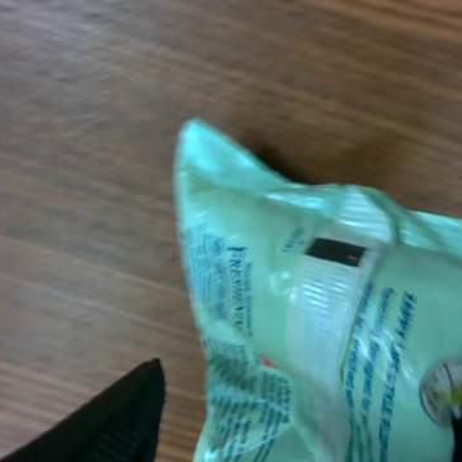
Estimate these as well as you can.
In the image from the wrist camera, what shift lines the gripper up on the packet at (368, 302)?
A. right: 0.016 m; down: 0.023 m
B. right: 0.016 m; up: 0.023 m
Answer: B.
